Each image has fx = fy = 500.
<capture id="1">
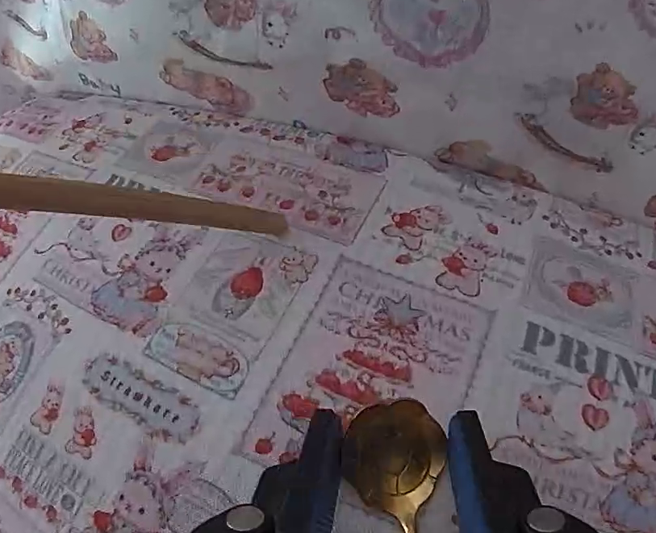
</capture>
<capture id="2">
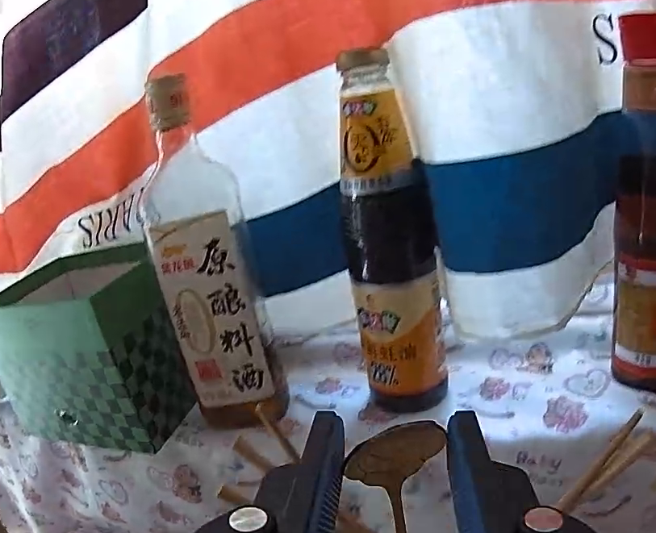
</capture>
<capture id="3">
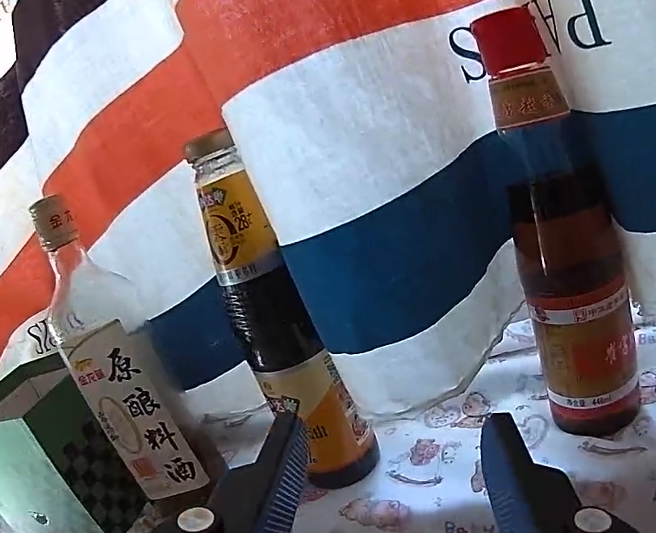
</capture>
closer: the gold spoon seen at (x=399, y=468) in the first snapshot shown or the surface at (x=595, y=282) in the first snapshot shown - the gold spoon seen at (x=399, y=468) in the first snapshot shown
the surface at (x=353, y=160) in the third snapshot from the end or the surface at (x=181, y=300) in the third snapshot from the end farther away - the surface at (x=353, y=160) in the third snapshot from the end
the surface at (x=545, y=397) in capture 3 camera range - 32.8 cm
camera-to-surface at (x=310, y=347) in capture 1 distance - 14.6 cm
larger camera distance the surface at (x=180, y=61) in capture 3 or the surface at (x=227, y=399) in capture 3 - the surface at (x=227, y=399) in capture 3
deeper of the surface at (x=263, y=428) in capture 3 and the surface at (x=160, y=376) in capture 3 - the surface at (x=263, y=428) in capture 3
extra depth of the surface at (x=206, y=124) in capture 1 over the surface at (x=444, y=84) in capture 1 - 5.8 cm
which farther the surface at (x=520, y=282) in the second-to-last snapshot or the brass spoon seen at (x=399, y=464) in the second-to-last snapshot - the surface at (x=520, y=282) in the second-to-last snapshot
